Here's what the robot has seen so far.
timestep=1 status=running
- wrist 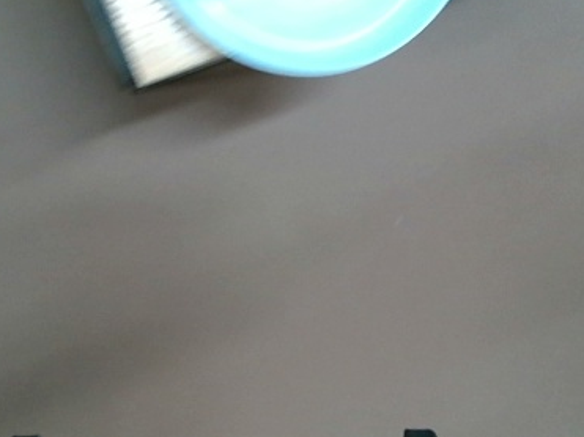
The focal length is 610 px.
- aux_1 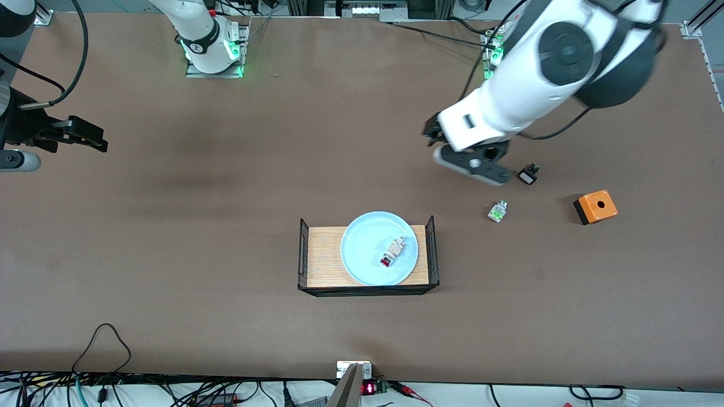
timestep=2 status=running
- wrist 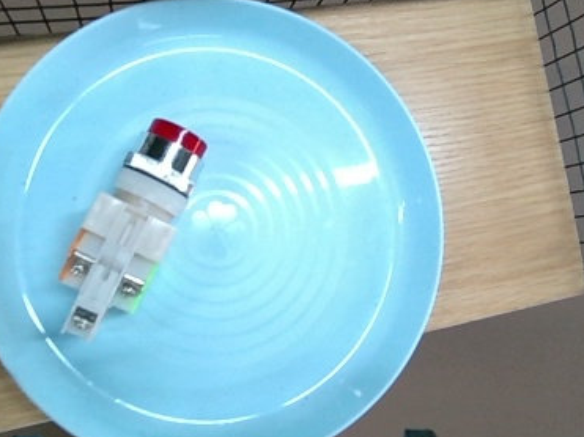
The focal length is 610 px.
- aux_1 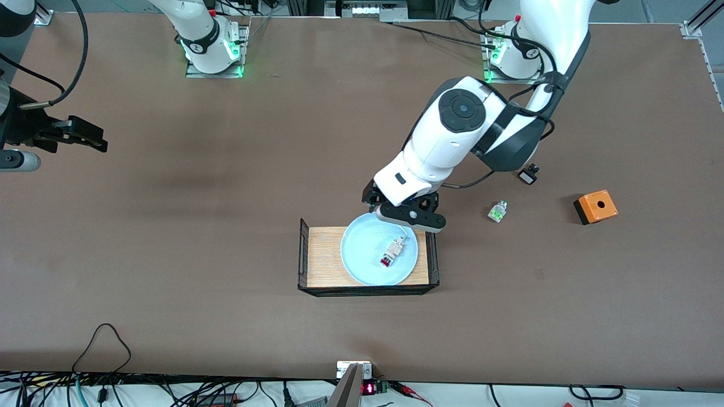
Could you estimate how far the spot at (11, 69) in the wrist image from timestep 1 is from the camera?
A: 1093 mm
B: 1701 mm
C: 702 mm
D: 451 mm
D: 451 mm
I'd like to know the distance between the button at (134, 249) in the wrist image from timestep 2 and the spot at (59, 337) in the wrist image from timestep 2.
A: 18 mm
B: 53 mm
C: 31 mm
B: 53 mm
